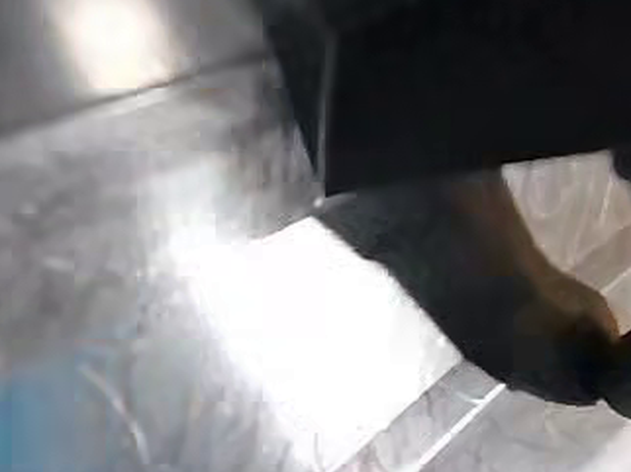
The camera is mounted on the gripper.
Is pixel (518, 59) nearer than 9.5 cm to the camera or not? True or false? true
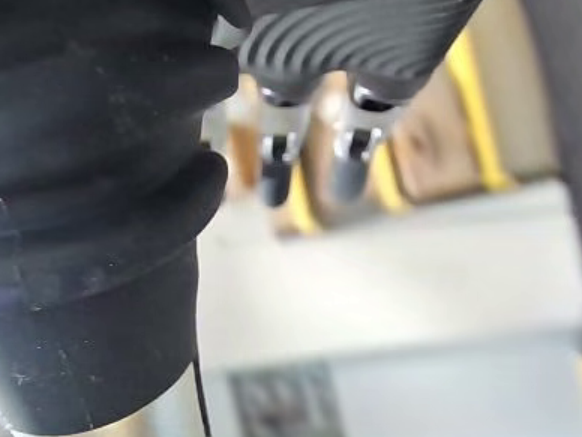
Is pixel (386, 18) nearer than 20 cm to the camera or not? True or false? true
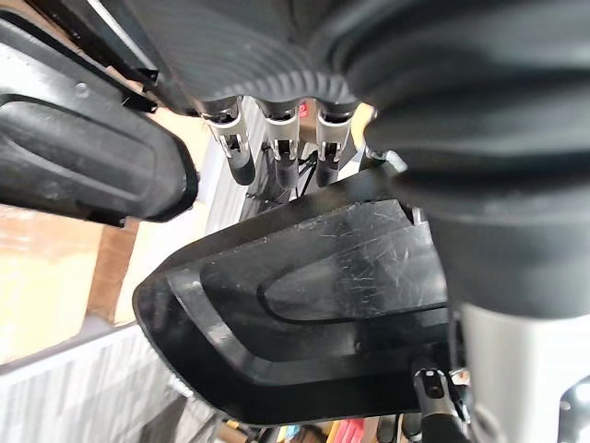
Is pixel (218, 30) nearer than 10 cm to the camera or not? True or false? true
